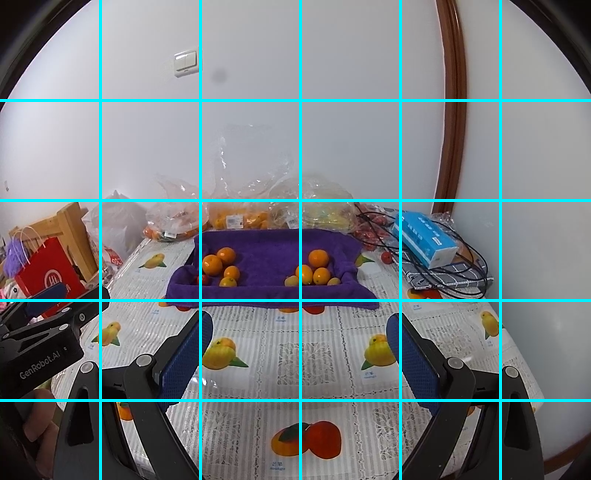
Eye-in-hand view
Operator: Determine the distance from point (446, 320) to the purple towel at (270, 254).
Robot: 39.5 cm
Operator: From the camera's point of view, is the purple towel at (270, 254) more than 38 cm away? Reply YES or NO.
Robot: YES
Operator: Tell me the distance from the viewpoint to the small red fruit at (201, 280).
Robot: 41.6 cm
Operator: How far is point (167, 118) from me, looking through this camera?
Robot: 52.7 cm
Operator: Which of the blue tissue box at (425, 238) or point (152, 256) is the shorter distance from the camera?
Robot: the blue tissue box at (425, 238)
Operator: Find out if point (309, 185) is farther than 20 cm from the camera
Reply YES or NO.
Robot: YES
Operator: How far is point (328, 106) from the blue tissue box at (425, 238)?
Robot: 43.1 cm
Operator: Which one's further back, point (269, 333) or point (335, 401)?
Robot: point (269, 333)
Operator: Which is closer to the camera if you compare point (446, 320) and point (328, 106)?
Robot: point (446, 320)
